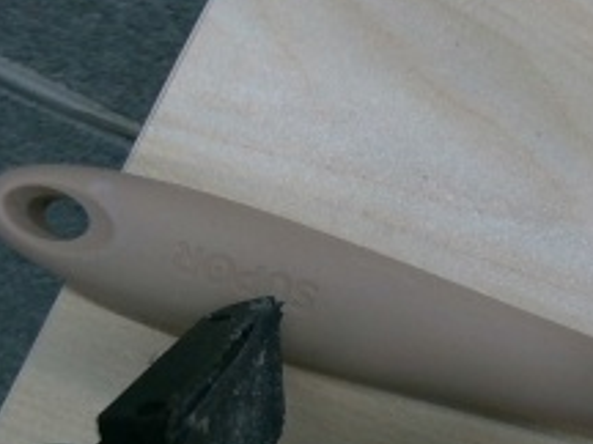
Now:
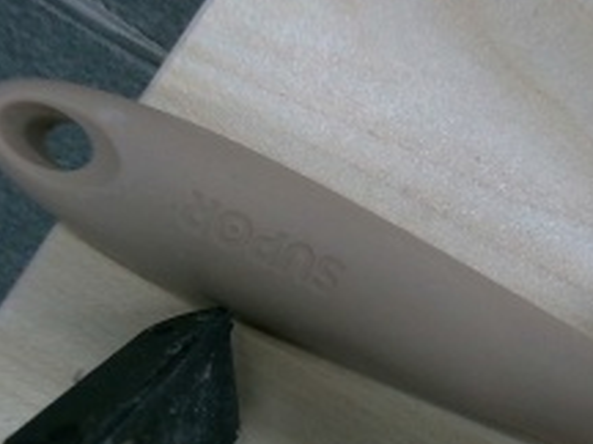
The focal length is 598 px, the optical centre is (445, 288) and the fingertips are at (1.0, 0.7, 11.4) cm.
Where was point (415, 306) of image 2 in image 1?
[388, 310]
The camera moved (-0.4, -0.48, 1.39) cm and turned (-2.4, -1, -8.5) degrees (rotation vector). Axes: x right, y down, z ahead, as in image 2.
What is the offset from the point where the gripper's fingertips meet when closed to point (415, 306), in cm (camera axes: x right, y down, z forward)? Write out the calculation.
In image 1: (388, 310)
Lens distortion: small
Without the rotation = (388, 310) rotated by (2.4, 1, 8.5) degrees = (398, 277)
Shift in y = 277 − 306 = -29 px
Pixels from centre = 277 − 288 = -11 px
Depth = (focal length × move down − pixels from centre × move ahead) ÷ shift = (598 × (-0.48) − (-11) × 1.39) ÷ (-29) = (-287.04 − (-15.29)) ÷ (-29) = -271.75 ÷ (-29) = 9.4 cm
Right of the camera = (x − centre x) × depth ÷ focal length = (415 − 445) × 9.4 ÷ 598 = -0.5 cm
Down from the camera = (y − centre y) × depth ÷ focal length = (306 − 288) × 9.4 ÷ 598 = 0.3 cm
Offset = (right, down, depth) − fingertips = (-0.5, 0.3, 9.4) − (1.0, 0.7, 11.4) = (-1.5, -0.4, -2.0) cm
Between the fingers? maybe
